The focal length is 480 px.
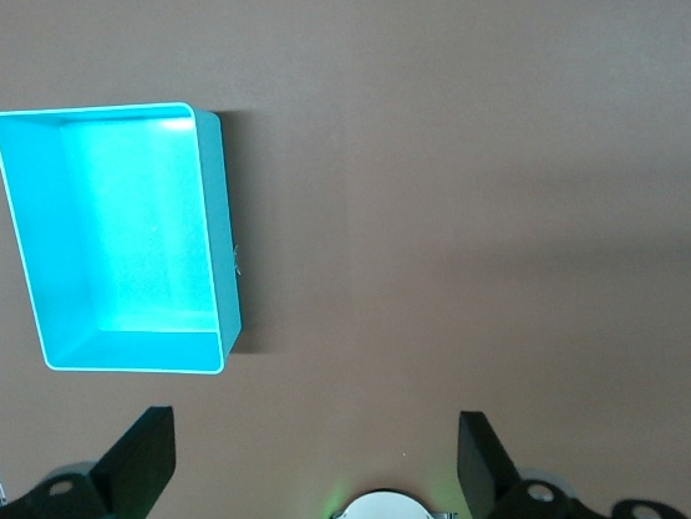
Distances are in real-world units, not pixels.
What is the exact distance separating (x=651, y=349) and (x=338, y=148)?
487mm

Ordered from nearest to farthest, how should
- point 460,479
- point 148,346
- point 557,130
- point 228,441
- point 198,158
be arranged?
point 460,479, point 198,158, point 557,130, point 148,346, point 228,441

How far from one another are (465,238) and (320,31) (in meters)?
0.308

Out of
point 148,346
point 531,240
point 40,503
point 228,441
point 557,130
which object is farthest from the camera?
point 228,441

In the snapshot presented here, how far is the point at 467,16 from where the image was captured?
0.547 metres

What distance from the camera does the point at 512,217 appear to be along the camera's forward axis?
0.603m

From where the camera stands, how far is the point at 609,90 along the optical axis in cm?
55.2

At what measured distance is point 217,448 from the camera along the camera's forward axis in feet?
2.451

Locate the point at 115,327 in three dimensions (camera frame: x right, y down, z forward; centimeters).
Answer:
(-33.9, 10.1, 70.8)

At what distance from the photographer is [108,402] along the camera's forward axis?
2.446ft

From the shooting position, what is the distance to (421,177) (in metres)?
0.602

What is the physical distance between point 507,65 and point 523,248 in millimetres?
222

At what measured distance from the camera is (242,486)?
2.497 ft

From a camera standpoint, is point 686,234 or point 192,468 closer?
point 686,234

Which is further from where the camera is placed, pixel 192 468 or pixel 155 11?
pixel 192 468

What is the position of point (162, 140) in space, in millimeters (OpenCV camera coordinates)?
(-238, -155, 625)

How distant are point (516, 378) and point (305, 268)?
1.070 ft

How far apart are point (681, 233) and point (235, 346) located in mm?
602

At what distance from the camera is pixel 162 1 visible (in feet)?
1.897

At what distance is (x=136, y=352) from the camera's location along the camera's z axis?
647 millimetres

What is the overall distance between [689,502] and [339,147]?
2.302 ft

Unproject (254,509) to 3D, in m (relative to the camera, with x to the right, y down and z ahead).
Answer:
(-0.145, 0.400, 0.771)

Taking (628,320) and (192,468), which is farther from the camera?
(192,468)
